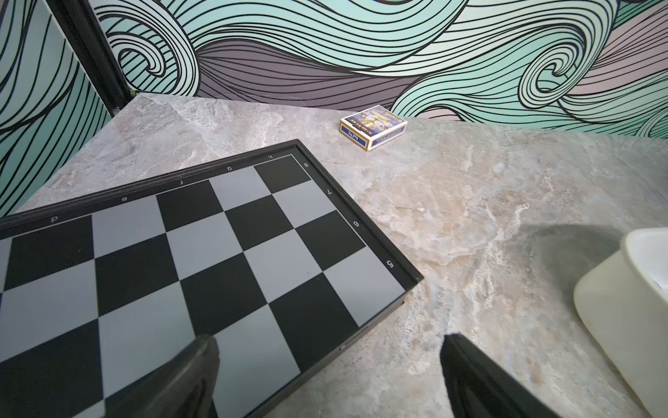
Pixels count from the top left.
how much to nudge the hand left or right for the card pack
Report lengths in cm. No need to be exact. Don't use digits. right: six centimetres
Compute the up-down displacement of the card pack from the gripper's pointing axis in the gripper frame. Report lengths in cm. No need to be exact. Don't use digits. up: four centimetres
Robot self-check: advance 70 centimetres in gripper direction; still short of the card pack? no
